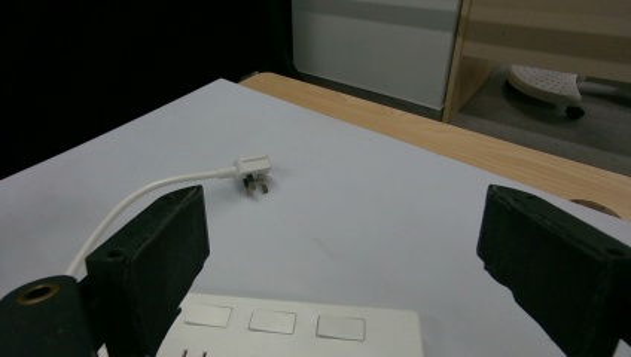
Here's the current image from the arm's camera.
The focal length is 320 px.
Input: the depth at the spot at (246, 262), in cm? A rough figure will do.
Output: 27 cm from the camera.
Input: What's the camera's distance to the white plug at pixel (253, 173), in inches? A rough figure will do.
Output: Somewhere near 13 in.
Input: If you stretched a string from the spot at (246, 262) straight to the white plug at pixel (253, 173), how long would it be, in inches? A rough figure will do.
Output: My estimate is 4 in.
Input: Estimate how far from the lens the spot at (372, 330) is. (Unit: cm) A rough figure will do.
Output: Somewhere near 20 cm.
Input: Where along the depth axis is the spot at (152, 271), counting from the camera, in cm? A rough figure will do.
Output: About 7 cm.
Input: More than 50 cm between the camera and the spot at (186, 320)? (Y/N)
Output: N.
